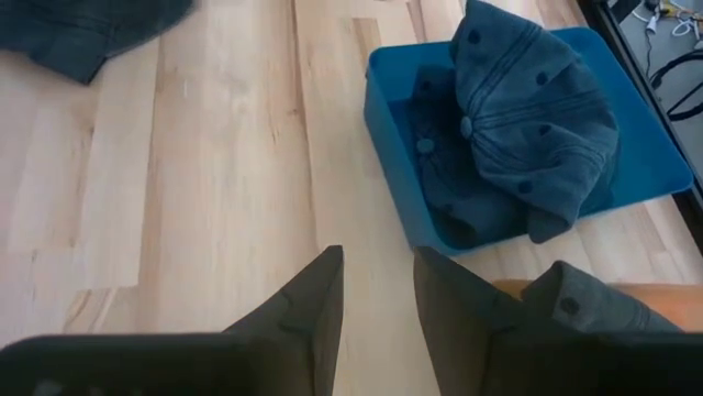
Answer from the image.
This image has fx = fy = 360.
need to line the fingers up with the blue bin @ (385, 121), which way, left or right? right
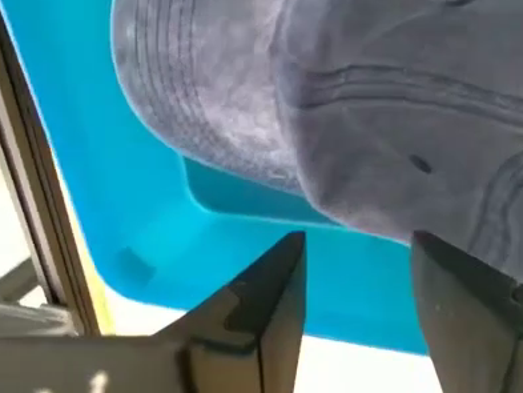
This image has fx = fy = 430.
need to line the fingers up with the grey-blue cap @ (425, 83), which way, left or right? right
